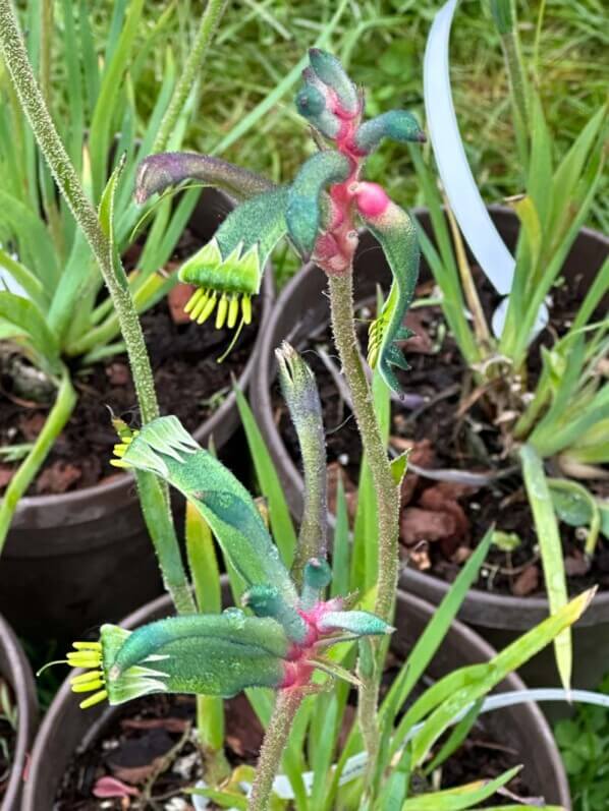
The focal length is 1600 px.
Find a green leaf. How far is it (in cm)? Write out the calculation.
Pixel: (549, 551)
Edges: (529, 445), (569, 687)
Size in pixels = sqrt((569 - 529)^2 + (687 - 445)^2) = 245 px
Real size ≈ 11.0 cm
Distance from the camera = focal length * real size / size in pixels = 1600 * 11.0 / 245 = 71.8 cm
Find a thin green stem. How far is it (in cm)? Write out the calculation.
Pixel: (381, 484)
Edges: (348, 273), (369, 781)
Size in pixels = sqrt((369 - 348)^2 + (781 - 273)^2) = 508 px
Real size ≈ 14.3 cm
Distance from the camera = focal length * real size / size in pixels = 1600 * 14.3 / 508 = 45.0 cm
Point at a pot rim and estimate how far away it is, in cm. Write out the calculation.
Pixel: (401, 595)
Edges: (55, 697), (523, 685)
Size in pixels = sqrt((523 - 55)^2 + (697 - 685)^2) = 468 px
Real size ≈ 19.2 cm
Distance from the camera = focal length * real size / size in pixels = 1600 * 19.2 / 468 = 65.6 cm
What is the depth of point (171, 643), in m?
0.41
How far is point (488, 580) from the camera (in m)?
0.76
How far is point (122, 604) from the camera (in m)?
0.83
